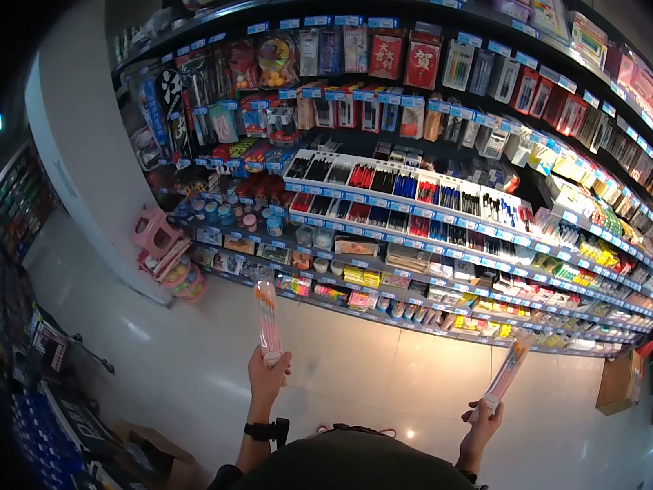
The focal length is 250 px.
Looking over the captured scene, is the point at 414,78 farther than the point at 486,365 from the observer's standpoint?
No

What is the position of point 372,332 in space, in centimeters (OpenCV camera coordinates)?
(35.2, 68.7, 185.4)

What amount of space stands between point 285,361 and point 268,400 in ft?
0.315

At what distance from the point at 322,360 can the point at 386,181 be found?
1356 mm

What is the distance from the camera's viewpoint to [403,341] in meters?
1.752

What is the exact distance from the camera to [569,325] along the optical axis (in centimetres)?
120.2

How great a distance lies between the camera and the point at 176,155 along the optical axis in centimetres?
160.1

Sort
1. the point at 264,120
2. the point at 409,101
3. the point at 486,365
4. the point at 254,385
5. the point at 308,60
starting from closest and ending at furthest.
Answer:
1. the point at 254,385
2. the point at 409,101
3. the point at 308,60
4. the point at 264,120
5. the point at 486,365

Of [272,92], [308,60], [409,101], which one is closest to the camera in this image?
[409,101]

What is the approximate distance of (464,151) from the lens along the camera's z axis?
1190mm

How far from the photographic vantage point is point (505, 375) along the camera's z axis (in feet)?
1.328

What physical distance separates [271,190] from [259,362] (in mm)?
1246

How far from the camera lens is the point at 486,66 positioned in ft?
2.125

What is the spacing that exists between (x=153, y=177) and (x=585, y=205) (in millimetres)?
2828

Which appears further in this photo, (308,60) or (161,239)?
(161,239)

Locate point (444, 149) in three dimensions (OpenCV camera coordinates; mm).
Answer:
(653, -555, 1240)

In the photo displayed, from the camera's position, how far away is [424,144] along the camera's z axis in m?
1.308

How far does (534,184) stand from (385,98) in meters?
0.856

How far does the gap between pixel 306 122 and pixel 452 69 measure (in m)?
0.691

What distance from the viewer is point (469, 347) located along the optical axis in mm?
1623

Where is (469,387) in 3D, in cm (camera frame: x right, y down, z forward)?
(119.6, 121.3, 162.7)

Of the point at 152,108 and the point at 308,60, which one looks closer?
the point at 308,60

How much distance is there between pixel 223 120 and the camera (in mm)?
1226
